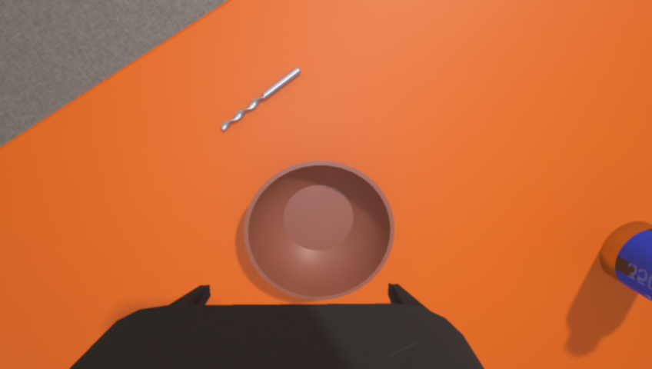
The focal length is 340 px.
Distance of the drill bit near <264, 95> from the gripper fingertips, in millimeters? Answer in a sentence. The straight-line distance between the gripper tips and the drill bit near <264, 95> is 141 mm.
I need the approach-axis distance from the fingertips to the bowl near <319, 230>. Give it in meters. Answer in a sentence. Counting only the direction the gripper points, the bowl near <319, 230> is ahead of the jaw tips by 0.118 m.
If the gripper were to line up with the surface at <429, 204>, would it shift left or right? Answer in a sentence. Relative to the gripper, the surface at <429, 204> is on the right.
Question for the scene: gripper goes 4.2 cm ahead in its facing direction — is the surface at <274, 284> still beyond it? yes
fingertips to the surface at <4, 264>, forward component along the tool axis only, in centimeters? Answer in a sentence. For the fingertips to be even with the surface at <4, 264>, the arm must advance 11.3 cm.
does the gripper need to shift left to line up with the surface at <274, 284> yes
